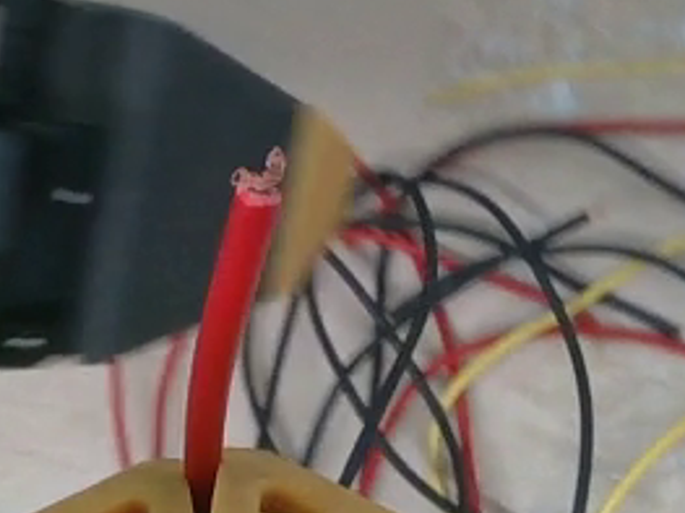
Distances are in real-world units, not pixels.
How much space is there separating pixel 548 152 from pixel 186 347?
0.13m

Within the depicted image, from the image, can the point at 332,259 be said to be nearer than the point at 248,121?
No

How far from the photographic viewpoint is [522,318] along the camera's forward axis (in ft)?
1.02

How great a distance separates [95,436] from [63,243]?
6.88 inches

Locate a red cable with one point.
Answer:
[212,316]

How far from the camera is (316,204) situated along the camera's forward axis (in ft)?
0.62

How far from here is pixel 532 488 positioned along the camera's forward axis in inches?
11.91

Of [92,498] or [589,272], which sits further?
[589,272]

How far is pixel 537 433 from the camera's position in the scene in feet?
1.00

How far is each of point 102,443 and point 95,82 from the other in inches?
7.50

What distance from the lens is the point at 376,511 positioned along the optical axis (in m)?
0.08

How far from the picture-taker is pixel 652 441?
0.981 feet

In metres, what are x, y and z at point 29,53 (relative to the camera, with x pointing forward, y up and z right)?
(0.156, 0.032, -0.050)

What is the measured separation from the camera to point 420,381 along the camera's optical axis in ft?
1.00

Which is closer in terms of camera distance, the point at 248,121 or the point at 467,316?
the point at 248,121

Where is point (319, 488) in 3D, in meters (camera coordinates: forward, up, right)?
(0.088, -0.019, -0.002)

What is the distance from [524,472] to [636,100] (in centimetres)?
11.4

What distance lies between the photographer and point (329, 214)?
0.20 meters
